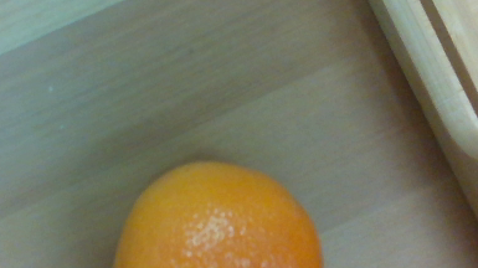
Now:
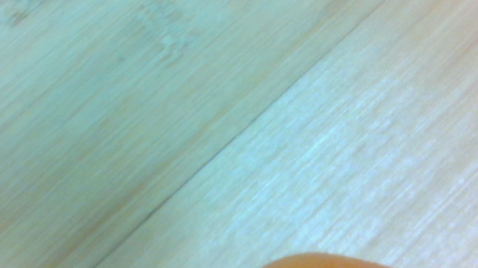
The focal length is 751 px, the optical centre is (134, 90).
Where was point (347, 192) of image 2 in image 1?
out of view
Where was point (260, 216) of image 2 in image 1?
out of view
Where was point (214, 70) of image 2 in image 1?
out of view
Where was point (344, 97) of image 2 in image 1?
out of view
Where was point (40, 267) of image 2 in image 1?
out of view
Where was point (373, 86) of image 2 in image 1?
out of view
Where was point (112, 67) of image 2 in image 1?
out of view
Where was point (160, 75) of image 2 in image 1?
out of view
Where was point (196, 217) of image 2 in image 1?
out of view
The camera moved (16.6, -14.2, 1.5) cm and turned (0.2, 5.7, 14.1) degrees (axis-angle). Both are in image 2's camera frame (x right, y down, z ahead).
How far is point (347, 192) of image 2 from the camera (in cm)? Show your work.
Match in image 1: out of view, so can't triangulate
Depth by eye ≈ 25.8 cm
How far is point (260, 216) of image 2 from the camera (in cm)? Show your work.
Match in image 1: out of view, so can't triangulate
Depth by eye ≈ 25.3 cm
